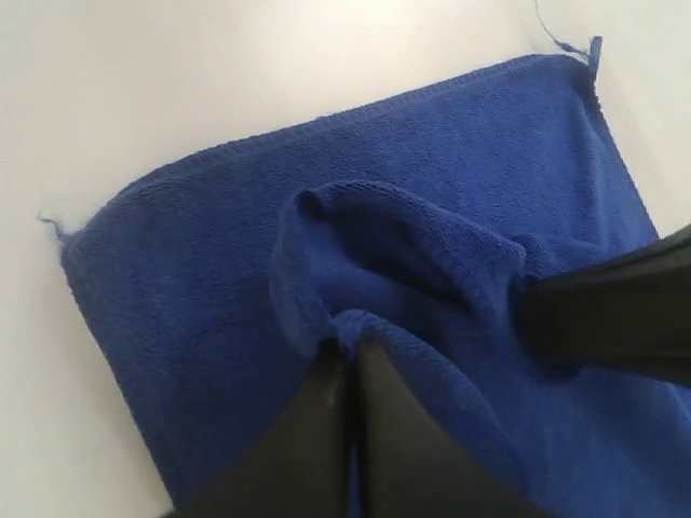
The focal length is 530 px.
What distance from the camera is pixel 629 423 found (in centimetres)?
25.3

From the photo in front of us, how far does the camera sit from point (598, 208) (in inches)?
11.28

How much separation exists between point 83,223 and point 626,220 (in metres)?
0.272

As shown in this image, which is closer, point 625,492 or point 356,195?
point 356,195

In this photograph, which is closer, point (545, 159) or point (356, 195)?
point (356, 195)

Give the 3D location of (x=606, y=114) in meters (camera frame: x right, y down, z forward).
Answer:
(0.156, -0.071, 0.318)

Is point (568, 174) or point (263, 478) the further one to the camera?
point (568, 174)

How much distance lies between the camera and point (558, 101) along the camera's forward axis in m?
0.294

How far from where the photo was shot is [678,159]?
34.1 centimetres

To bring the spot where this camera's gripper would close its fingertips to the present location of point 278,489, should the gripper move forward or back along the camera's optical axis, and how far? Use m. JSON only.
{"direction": "back", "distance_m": 0.055}

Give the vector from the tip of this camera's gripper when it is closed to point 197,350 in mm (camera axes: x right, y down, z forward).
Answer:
(-52, 7, 62)

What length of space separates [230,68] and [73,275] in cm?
10.2

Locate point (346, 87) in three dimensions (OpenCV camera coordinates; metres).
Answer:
(0.001, -0.067, 0.241)

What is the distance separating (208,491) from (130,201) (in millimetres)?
136

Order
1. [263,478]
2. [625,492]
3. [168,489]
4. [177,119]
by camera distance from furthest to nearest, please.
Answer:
[625,492], [177,119], [168,489], [263,478]

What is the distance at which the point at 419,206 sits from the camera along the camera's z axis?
0.652ft

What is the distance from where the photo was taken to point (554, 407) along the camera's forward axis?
23.6 centimetres

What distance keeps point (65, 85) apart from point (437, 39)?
0.175 meters

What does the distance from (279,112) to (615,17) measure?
0.840 ft

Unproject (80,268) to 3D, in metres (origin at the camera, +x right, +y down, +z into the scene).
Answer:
(-0.084, 0.011, 0.171)

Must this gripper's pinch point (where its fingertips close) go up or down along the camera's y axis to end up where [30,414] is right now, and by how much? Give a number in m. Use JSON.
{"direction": "down", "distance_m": 0.024}

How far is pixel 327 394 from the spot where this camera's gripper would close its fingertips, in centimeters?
3.1

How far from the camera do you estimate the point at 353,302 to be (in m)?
0.192

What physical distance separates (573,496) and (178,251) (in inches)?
7.70

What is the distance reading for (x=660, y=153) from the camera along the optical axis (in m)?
0.333

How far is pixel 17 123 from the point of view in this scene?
18.0 centimetres

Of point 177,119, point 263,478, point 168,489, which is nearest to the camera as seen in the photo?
point 263,478
